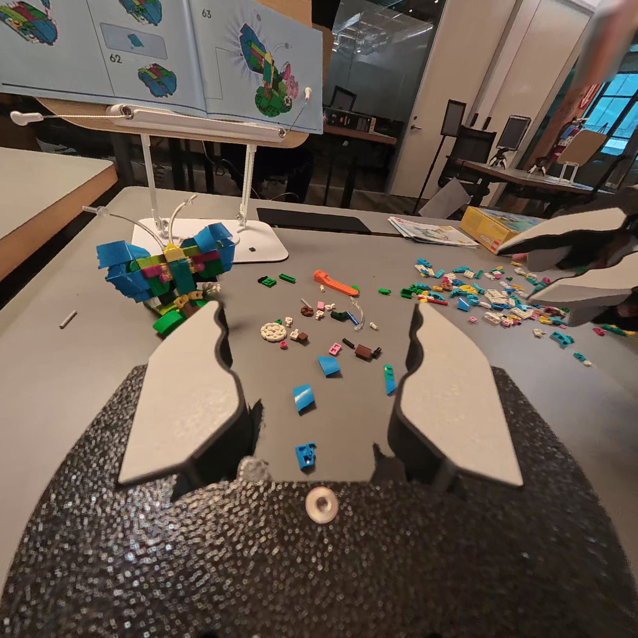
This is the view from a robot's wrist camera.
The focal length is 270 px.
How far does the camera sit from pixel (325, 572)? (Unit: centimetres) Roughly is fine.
4 cm
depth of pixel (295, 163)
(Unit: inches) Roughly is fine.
64 in
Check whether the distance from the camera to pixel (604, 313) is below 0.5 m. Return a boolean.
true
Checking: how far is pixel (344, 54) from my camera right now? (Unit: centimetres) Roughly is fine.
308 cm
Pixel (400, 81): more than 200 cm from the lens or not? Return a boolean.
true
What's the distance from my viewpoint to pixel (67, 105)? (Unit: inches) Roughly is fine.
10 in
